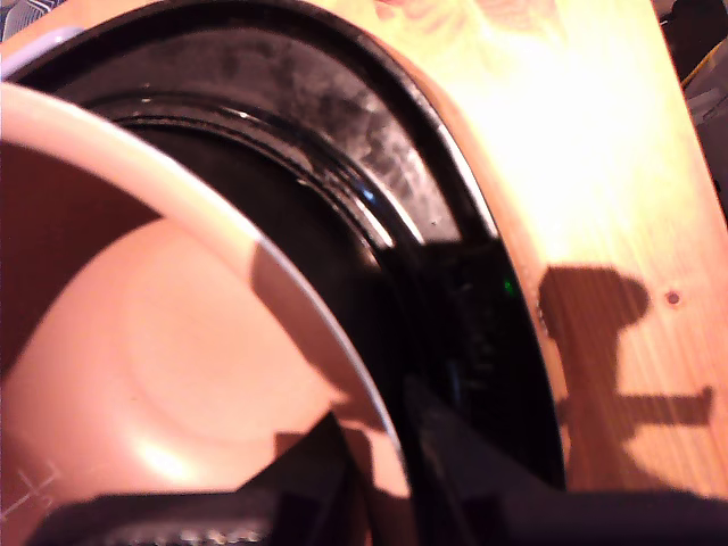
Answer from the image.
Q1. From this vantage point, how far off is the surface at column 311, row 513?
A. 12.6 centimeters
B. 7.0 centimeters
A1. B

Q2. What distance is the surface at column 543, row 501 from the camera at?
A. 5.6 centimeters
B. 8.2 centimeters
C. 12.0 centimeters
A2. A

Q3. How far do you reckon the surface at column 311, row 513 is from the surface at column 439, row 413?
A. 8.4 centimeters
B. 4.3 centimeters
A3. B

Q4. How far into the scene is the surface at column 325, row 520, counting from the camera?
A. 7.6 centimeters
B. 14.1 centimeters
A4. A

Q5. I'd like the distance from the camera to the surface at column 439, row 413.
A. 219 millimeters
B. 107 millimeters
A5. B

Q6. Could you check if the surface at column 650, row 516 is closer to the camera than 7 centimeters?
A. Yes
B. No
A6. A

